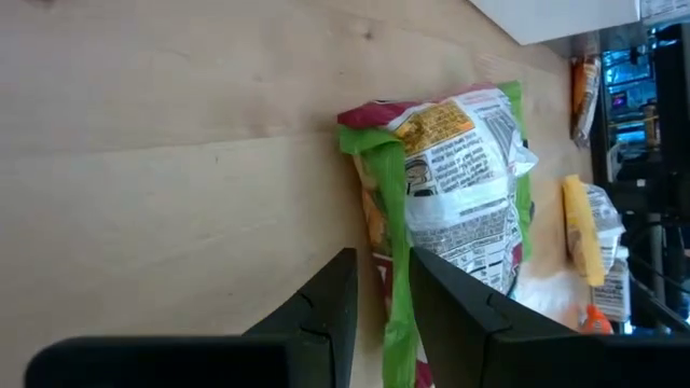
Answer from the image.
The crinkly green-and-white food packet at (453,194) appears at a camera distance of 120 mm.
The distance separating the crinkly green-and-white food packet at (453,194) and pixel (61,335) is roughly 110 mm.
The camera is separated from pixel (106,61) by 76 mm.
